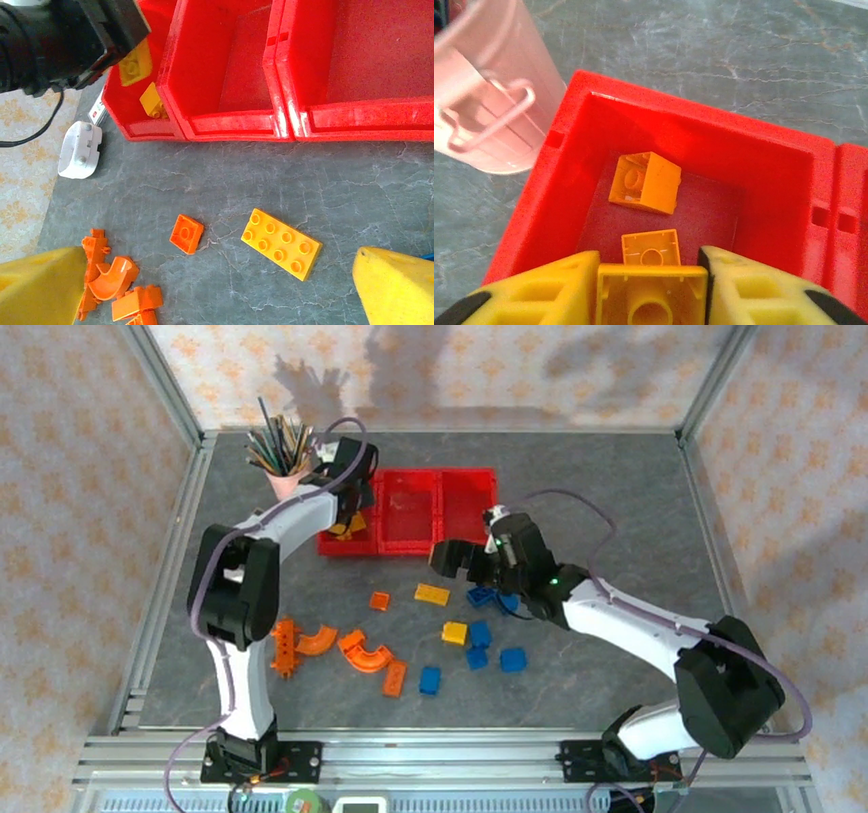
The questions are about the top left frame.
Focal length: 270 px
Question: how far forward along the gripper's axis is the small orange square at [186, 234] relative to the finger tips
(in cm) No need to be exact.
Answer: 15

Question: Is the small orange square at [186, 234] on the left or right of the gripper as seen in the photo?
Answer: left

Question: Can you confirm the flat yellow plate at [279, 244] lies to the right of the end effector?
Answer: Yes

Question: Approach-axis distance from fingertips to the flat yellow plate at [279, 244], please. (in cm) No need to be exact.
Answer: 10

